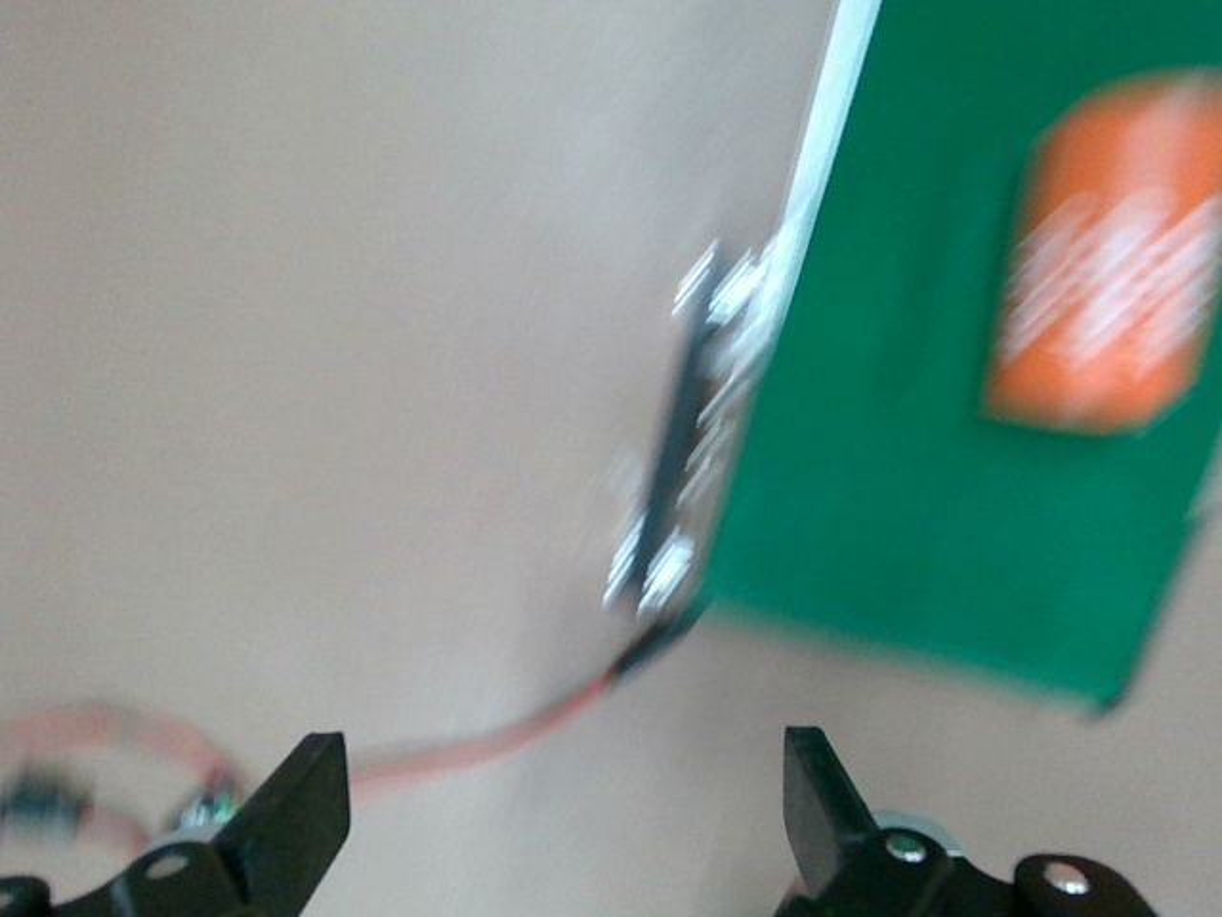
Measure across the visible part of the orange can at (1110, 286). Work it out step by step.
True size ~ 10.1 cm
Edges: (1084, 428), (1150, 81)
Size in the image = sqrt((1150 - 1084)**2 + (428 - 81)**2) = 353 px
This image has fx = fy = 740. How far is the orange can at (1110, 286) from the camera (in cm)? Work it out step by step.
Depth = focal length * true size / size in the image = 740 * 10.1 / 353 = 21.2 cm
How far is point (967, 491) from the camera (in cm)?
23.9
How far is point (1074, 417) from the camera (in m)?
0.23
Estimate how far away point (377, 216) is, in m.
0.30
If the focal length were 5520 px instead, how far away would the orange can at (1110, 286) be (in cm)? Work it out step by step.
Depth = focal length * true size / size in the image = 5520 * 10.1 / 353 = 157.9 cm
